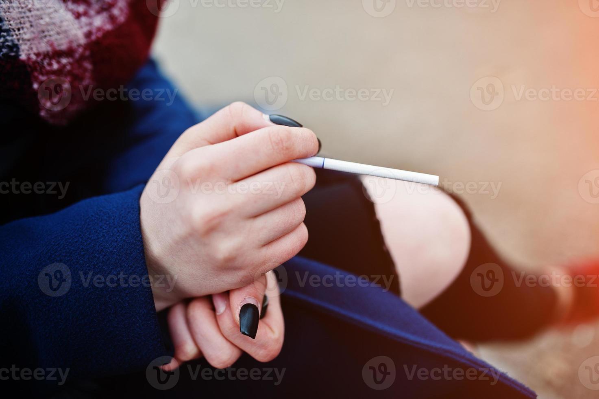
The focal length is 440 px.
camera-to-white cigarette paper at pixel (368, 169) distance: 0.173 m
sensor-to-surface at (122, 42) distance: 0.240 m
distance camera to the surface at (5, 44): 0.187 m
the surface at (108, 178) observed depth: 0.256 m
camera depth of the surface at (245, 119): 0.177 m
